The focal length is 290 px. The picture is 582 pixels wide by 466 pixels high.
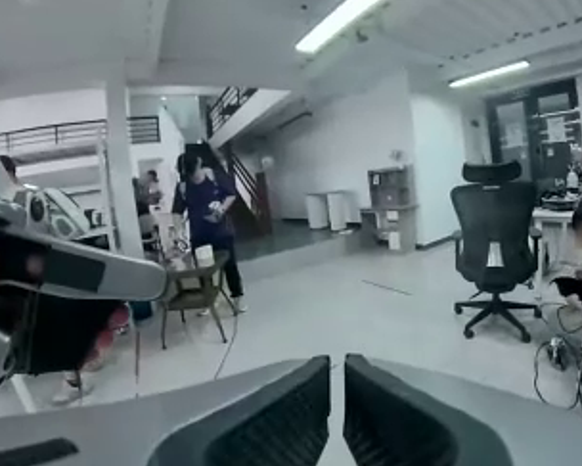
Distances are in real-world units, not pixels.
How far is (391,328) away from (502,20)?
11.111 feet

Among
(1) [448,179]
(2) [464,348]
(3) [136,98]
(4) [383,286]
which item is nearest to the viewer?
(2) [464,348]

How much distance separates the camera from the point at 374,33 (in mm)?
2344

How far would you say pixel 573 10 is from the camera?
1.649 m

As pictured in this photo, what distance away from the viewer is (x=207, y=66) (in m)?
3.139

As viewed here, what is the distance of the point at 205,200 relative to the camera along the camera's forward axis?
8.429 ft

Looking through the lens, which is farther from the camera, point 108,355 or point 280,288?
point 280,288

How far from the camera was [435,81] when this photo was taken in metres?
3.659

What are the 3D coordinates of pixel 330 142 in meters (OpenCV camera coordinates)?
(0.668, -1.591, 4.931)

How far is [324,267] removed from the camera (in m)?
3.839

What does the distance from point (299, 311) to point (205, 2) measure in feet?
9.192

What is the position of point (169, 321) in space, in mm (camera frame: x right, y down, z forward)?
(-1171, 838, 2704)

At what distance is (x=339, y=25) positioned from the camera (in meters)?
1.890

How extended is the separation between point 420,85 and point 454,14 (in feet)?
4.425

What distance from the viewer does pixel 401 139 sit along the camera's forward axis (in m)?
3.706

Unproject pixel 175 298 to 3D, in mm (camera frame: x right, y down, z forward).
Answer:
(-963, 537, 2367)

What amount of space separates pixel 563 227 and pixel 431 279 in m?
1.568

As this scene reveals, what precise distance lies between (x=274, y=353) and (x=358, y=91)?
3935 millimetres

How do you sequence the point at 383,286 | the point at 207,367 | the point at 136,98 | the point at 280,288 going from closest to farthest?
1. the point at 207,367
2. the point at 383,286
3. the point at 280,288
4. the point at 136,98

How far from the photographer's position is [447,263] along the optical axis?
3.105m

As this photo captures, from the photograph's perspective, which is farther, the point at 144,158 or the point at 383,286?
the point at 144,158

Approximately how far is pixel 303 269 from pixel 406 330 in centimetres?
207.5

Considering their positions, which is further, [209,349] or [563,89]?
[563,89]
